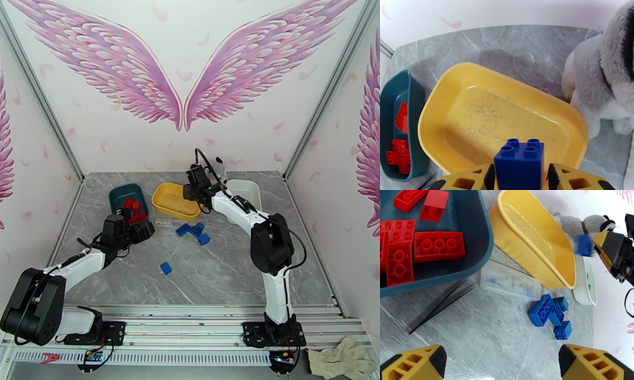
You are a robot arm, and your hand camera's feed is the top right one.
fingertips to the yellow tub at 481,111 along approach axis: 158 millimetres.
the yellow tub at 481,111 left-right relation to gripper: Left.
